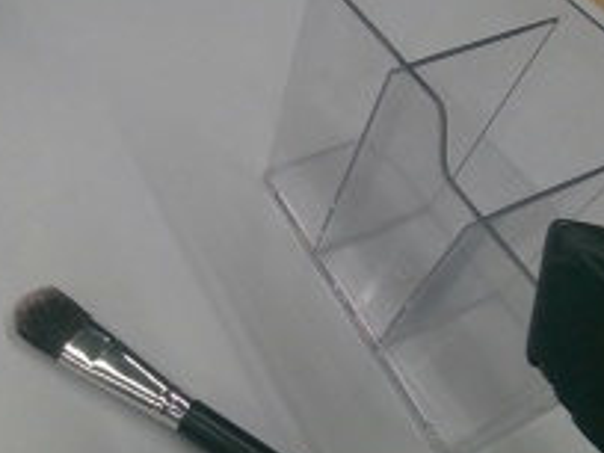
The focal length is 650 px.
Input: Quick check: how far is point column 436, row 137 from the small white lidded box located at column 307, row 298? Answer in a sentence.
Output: I don't see a small white lidded box.
Input: At which pixel can you see the organizer, and how far away, in metres?
Output: column 469, row 217, 0.169 m
Input: Point column 407, row 66 and the brush located at column 176, row 407: distance? Answer in a sentence.
Output: The Euclidean distance from point column 407, row 66 to the brush located at column 176, row 407 measures 0.124 m.
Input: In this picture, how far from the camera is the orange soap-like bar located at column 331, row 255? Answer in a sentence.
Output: I can't see the orange soap-like bar here.
Input: distance between point column 42, row 421 and point column 297, row 66? Answer in a sentence.
Output: A string stretched from point column 42, row 421 to point column 297, row 66 would measure 0.143 m.
